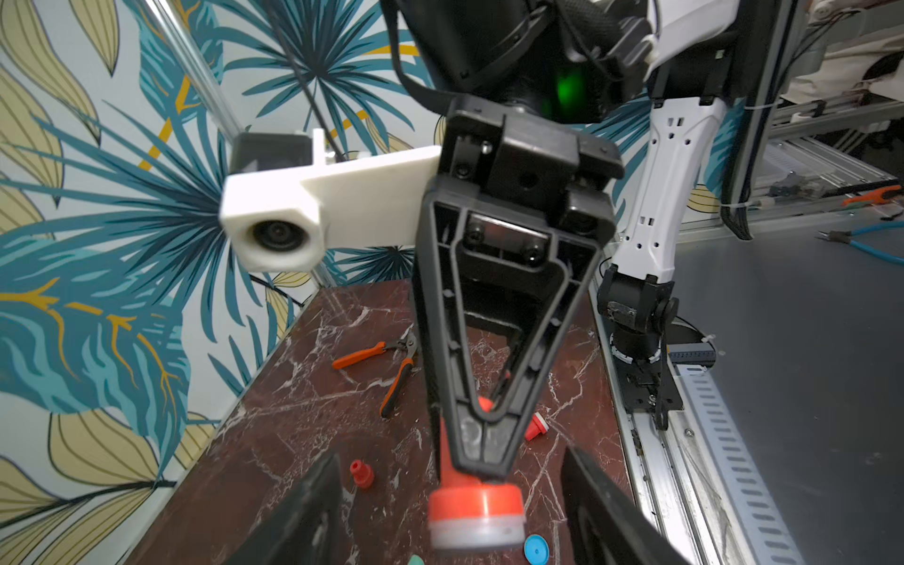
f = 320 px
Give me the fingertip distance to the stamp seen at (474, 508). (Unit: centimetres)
1.9 cm
